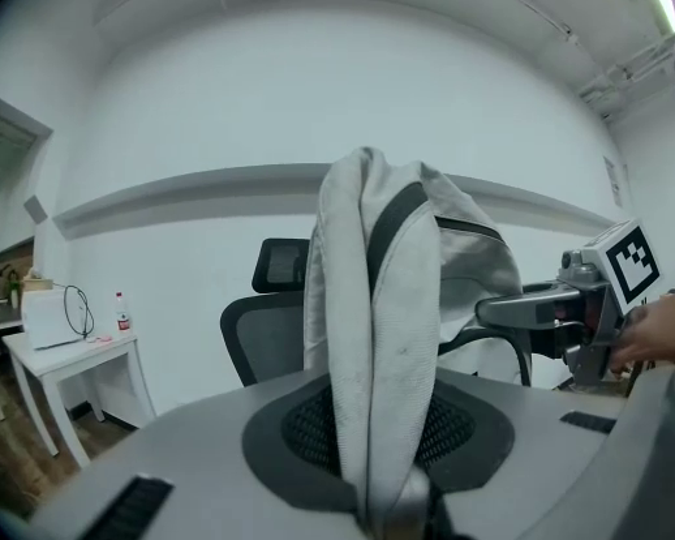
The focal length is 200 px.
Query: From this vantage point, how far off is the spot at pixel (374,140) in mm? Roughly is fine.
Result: Somewhere near 664 millimetres.
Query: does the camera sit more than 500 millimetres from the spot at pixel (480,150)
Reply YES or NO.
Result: YES
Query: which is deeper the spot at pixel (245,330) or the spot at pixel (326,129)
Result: the spot at pixel (326,129)
